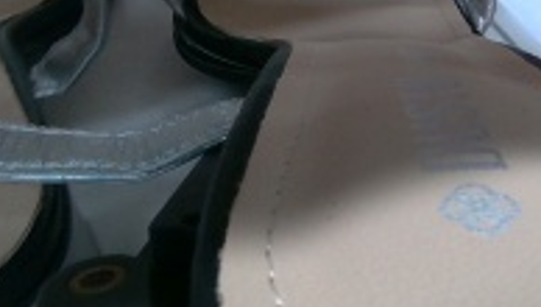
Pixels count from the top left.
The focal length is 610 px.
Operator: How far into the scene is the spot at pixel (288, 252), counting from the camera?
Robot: Roughly 7.1 cm from the viewpoint.
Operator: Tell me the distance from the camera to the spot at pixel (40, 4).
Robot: Close to 19.7 cm.
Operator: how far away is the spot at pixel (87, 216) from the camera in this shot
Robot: 16.9 cm, roughly.
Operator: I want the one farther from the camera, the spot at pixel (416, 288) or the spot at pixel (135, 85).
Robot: The spot at pixel (135, 85) is the more distant one.
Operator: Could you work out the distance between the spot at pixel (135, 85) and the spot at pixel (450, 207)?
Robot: I'd say 15.0 cm.
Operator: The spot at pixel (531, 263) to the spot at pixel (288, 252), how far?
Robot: About 2.8 cm.
